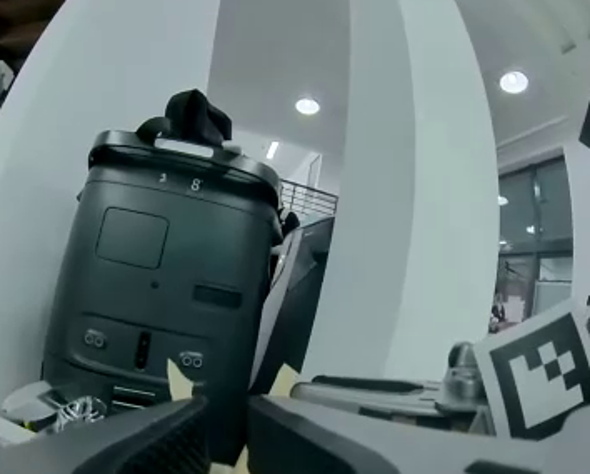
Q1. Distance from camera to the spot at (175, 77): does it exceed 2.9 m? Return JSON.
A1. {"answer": false}

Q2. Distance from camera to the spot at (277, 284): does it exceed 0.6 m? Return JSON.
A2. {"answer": true}

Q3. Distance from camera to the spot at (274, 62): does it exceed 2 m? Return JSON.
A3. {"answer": true}

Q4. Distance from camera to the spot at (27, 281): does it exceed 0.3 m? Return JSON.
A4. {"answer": true}

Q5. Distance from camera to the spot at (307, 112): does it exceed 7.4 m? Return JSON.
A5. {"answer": false}

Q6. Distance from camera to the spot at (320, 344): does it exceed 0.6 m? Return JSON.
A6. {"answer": false}

